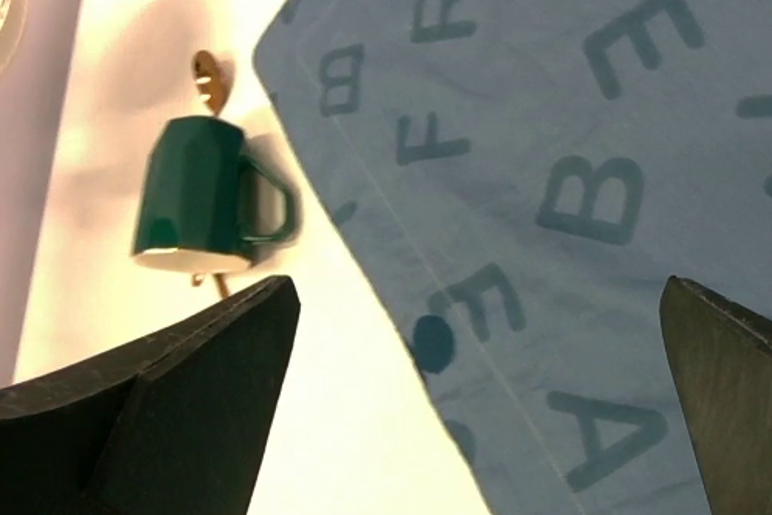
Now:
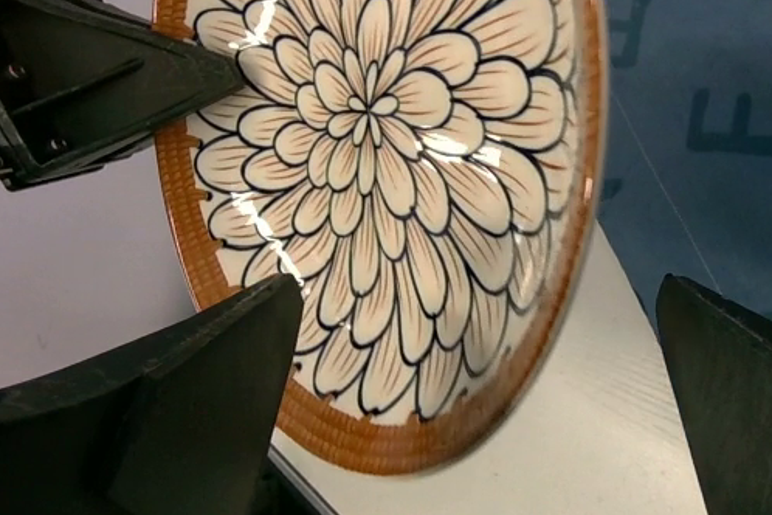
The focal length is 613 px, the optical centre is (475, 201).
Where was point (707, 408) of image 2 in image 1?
on the gripper
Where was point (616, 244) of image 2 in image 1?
[357, 257]
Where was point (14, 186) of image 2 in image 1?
out of view
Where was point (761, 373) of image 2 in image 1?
on the gripper
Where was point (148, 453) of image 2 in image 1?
on the gripper
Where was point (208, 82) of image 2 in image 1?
out of view
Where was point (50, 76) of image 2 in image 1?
out of view
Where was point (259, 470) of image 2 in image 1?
on the gripper
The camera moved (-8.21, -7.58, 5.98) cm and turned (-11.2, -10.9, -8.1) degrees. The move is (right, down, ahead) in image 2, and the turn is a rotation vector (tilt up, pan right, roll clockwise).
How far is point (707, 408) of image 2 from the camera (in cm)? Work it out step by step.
Same point in image 1: it moves with the camera, so can't triangulate
Estimated depth ≈ 11.6 cm
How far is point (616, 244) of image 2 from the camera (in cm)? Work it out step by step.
Same point in image 1: (357, 257)
Lens distortion: small
Corrected for the turn = (357, 257) rotated by (11.2, 10.9, 8.1) degrees = (477, 128)
Parallax in x = 477 - 616 = -139 px
Pixels from centre = 477 - 475 = 2 px
Depth = (focal length · move right - pixels from centre · move ahead) / parallax = (613 · (-8.21) - 2 · 5.98) / (-139) = (-5032.73 - 11.96) / (-139) = -5044.69 / (-139) = 36.3 cm
